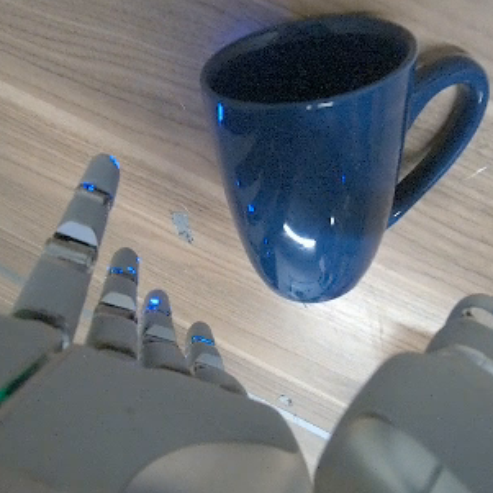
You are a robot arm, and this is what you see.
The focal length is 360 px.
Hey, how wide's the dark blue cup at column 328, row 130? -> ~11.5 centimeters
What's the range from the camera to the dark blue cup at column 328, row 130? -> ~12.3 centimeters
